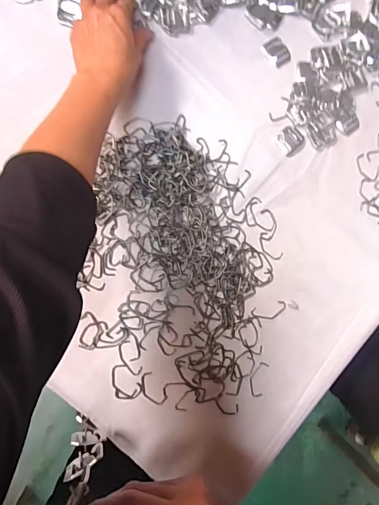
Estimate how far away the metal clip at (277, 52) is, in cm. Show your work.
Edges: (268, 40), (284, 65)
Real span: about 3.9 cm
Span in the image = sqrt((284 - 268)^2 + (65 - 40)^2) = 30 px
Focal length: about 360 px
Distance from the camera = focal length * real span / span in the image = 360 * 3.9 / 30 = 46.8 cm
